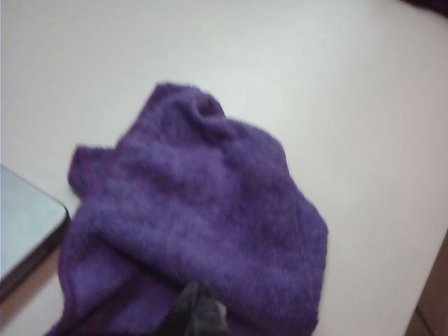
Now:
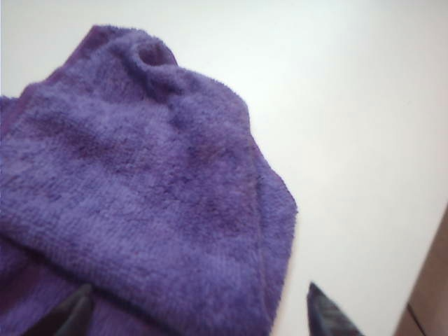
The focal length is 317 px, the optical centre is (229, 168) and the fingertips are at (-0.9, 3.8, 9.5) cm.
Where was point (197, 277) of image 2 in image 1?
[263, 282]
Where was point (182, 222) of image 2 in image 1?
[244, 241]
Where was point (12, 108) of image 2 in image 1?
[108, 156]
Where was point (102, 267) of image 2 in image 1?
[200, 275]
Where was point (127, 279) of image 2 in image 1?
[218, 284]
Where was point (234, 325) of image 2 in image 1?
[294, 315]
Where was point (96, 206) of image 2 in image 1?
[184, 230]
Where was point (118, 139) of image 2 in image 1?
[189, 178]
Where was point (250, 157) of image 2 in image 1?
[291, 190]
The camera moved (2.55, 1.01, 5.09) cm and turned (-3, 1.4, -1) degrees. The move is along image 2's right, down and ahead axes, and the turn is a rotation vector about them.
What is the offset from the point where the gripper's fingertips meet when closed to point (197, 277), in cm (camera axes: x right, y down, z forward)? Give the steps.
Match in image 1: (263, 282)
Lens distortion: small
With the camera's turn undone = (263, 282) rotated by (3, -1.4, 1) degrees = (253, 264)
Disparity in x = 253 - 197 = 56 px
Pixels from centre = 253 - 229 = 24 px
Depth = (focal length * move right - pixels from centre * move ahead) / disparity = (317 * 2.55 - 24 * 5.09) / 56 = (808.35 - 122.16) / 56 = 686.19 / 56 = 12.3 cm
Right of the camera = (x - centre x) * depth / focal length = (197 - 229) * 12.3 / 317 = -1.2 cm
Down from the camera = (y - centre y) * depth / focal length = (277 - 168) * 12.3 / 317 = 4.2 cm
From the fingertips = (right, down, depth) - fingertips = (-1.2, 4.2, 12.3) - (-0.9, 3.8, 9.5) = (-0.3, 0.4, 2.8) cm
Between the fingers? no
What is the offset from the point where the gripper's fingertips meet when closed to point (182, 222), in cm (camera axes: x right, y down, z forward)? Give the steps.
Match in image 1: (244, 241)
Lens distortion: small
With the camera's turn undone = (244, 241) rotated by (3, -1.4, 1) degrees = (235, 224)
Disparity in x = 235 - 182 = 53 px
Pixels from centre = 235 - 229 = 6 px
Depth = (focal length * move right - pixels from centre * move ahead) / disparity = (317 * 2.55 - 6 * 5.09) / 53 = (808.35 - 30.54) / 53 = 777.81 / 53 = 14.7 cm
Right of the camera = (x - centre x) * depth / focal length = (182 - 229) * 14.7 / 317 = -2.2 cm
Down from the camera = (y - centre y) * depth / focal length = (222 - 168) * 14.7 / 317 = 2.5 cm
From the fingertips = (right, down, depth) - fingertips = (-2.2, 2.5, 14.7) - (-0.9, 3.8, 9.5) = (-1.3, -1.3, 5.2) cm
Between the fingers? no
